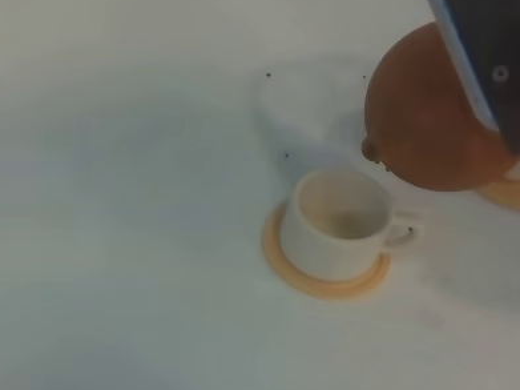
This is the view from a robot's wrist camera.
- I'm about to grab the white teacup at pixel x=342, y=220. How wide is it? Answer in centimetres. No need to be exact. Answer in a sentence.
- In reality, the white teacup at pixel x=342, y=220 is 6 centimetres wide.
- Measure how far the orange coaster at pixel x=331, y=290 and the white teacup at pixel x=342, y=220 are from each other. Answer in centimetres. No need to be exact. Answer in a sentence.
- The orange coaster at pixel x=331, y=290 and the white teacup at pixel x=342, y=220 sit about 4 centimetres from each other.
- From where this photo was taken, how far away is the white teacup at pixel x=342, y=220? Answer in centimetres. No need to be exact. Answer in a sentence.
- The range from the camera to the white teacup at pixel x=342, y=220 is 46 centimetres.
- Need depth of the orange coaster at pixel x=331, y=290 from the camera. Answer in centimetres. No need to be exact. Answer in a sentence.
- The orange coaster at pixel x=331, y=290 appears at a camera distance of 45 centimetres.
